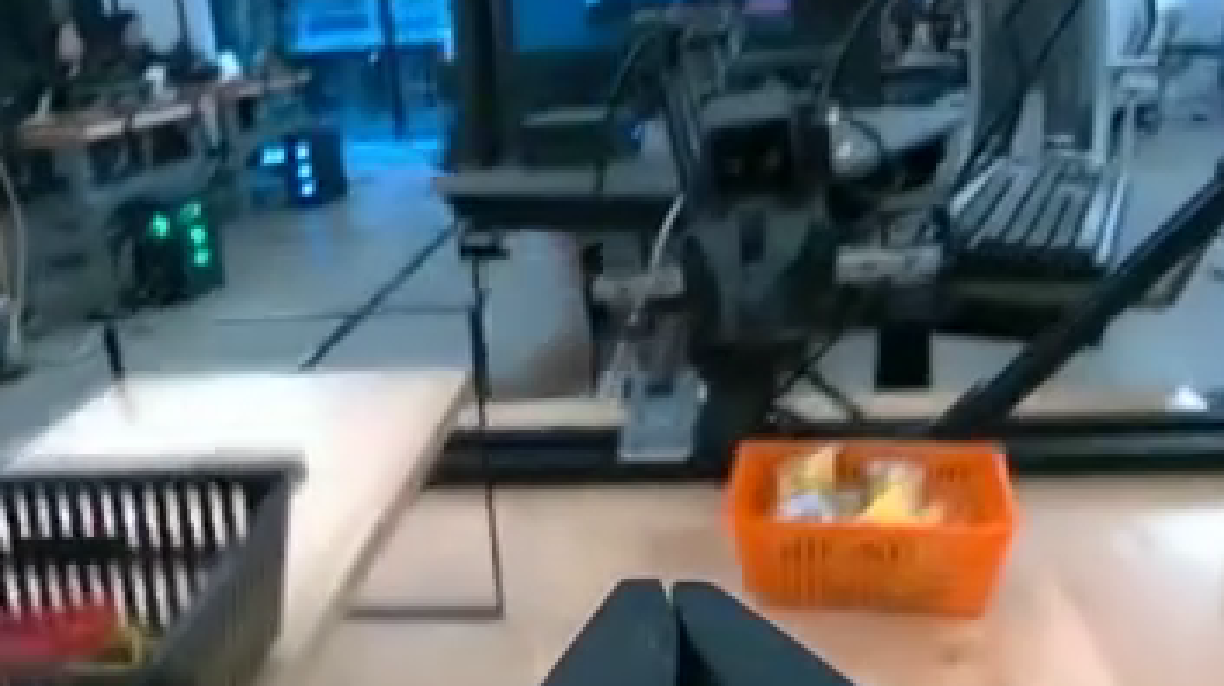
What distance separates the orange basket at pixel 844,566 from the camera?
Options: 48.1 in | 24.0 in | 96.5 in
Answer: 24.0 in
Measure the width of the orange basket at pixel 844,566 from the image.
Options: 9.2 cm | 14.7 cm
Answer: 14.7 cm
